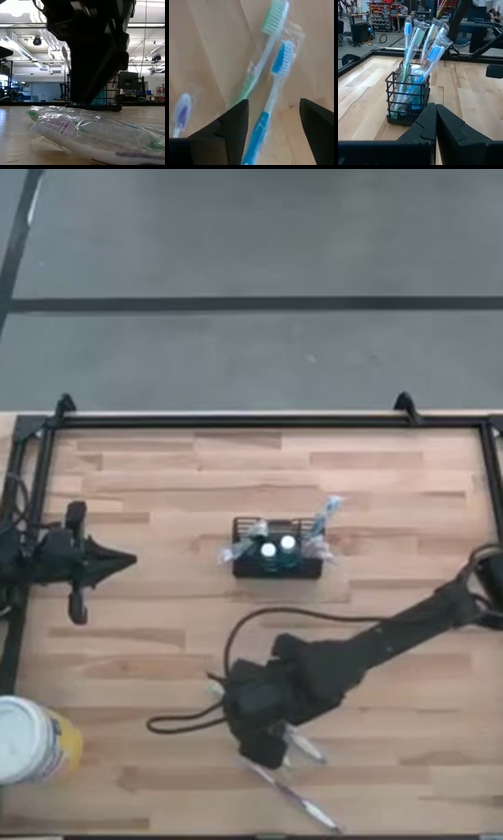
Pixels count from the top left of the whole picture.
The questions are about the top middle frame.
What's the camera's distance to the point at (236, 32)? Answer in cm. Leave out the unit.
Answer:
13.7
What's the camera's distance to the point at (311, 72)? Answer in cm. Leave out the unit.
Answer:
12.8
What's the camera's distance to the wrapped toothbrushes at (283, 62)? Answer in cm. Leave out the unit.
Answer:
12.5
